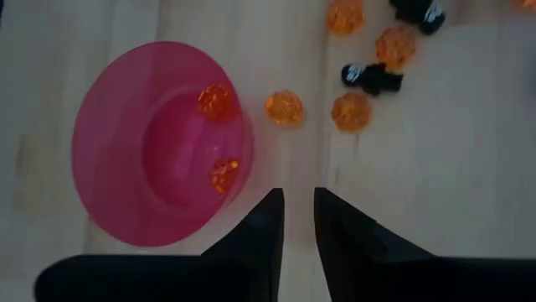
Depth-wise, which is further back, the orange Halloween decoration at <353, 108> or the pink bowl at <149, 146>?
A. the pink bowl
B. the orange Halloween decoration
A.
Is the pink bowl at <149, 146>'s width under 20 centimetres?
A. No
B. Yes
B.
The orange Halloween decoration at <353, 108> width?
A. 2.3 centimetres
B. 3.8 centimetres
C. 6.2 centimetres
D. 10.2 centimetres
A.
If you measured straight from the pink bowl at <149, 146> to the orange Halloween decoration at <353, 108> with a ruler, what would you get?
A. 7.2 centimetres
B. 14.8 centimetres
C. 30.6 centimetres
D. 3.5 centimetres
B.
